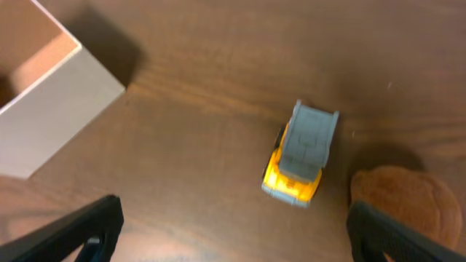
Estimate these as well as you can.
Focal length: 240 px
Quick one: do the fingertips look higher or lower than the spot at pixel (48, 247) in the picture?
higher
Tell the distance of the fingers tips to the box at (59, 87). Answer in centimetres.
28.7 cm
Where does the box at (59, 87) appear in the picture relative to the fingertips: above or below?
above
